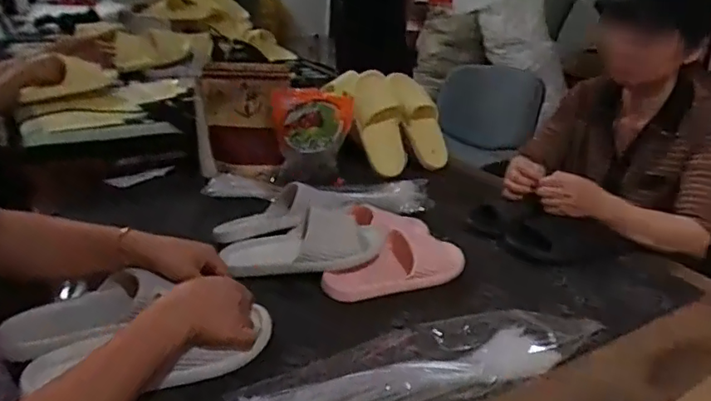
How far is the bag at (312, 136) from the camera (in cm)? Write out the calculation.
Edges: (312, 88), (312, 185)
Real size parallel to the image plane ~ 20.4 cm
Size in pixels = 185 - 88 = 97 px
Focal length ~ 550 px
Distance from the camera = focal length * real size / size in pixels = 550 * 20.4 / 97 = 115.7 cm
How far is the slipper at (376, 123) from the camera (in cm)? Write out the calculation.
Edges: (370, 70), (386, 177)
Real size parallel to the image plane ~ 26.0 cm
Size in pixels = sqrt((386 - 370)**2 + (177 - 70)**2) = 108 px
Distance from the camera = focal length * real size / size in pixels = 550 * 26.0 / 108 = 132.4 cm
